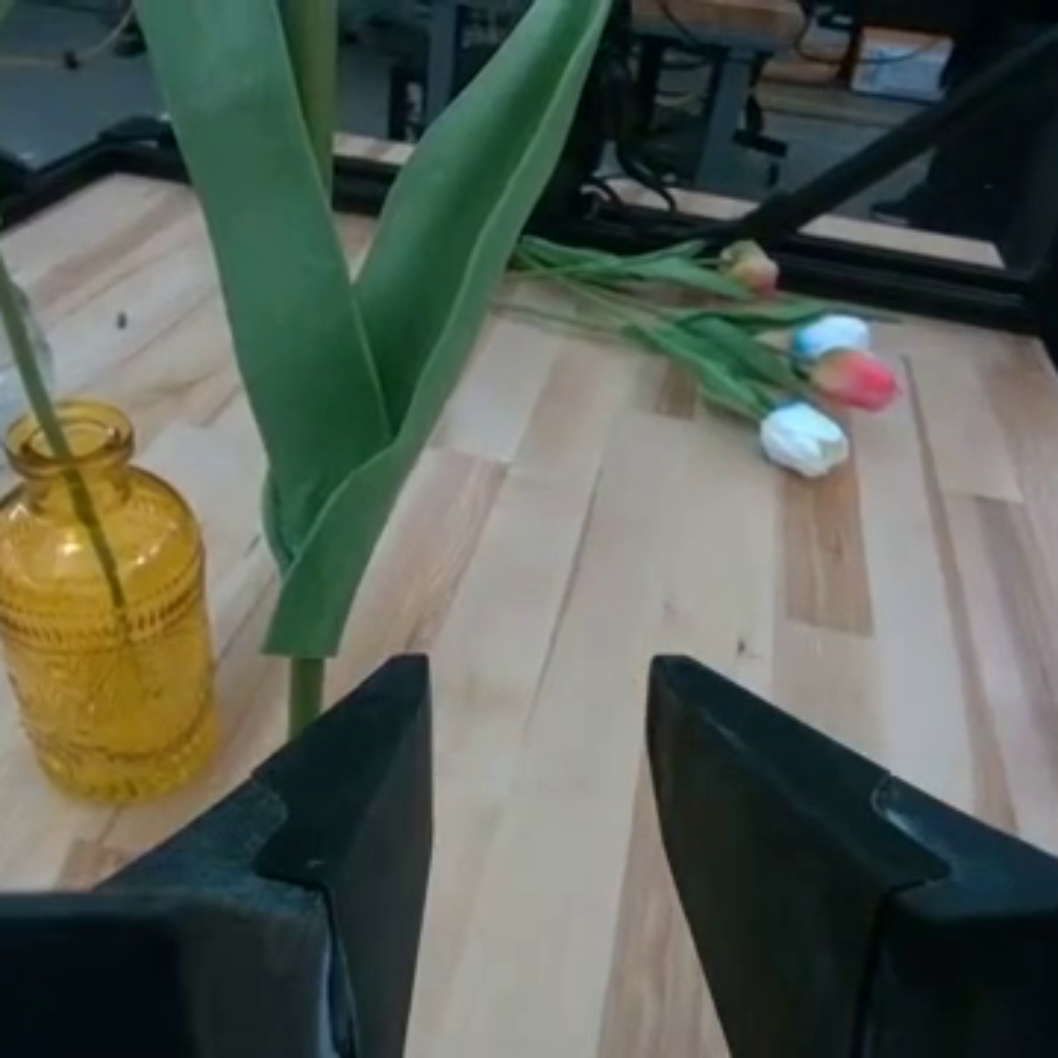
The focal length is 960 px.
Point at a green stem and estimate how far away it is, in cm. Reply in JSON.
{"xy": [42, 398], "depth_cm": 23.4}
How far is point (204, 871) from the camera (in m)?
0.06
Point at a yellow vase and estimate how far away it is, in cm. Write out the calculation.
Position in the image: (107, 656)
Opposite edges: (0, 634), (204, 568)
Apparent size = √((204 − 0)² + (634 − 568)²) = 214 px
Real size ≈ 5.9 cm
Depth = focal length × real size ÷ apparent size = 960 × 5.9 ÷ 214 = 26.5 cm
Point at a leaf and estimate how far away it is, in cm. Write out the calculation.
Position in the image: (239, 121)
Opposite edges: (222, 281), (342, 251)
Apparent size = √((342 − 222)² + (281 − 251)²) = 124 px
Real size ≈ 1.3 cm
Depth = focal length × real size ÷ apparent size = 960 × 1.3 ÷ 124 = 10.1 cm
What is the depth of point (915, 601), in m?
0.43
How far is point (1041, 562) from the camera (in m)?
0.46
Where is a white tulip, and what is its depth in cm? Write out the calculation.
Position in the image: (800, 436)
Opposite edges: (772, 411), (831, 469)
Apparent size = √((831 − 772)² + (469 − 411)²) = 83 px
Real size ≈ 4.2 cm
Depth = focal length × real size ÷ apparent size = 960 × 4.2 ÷ 83 = 48.6 cm
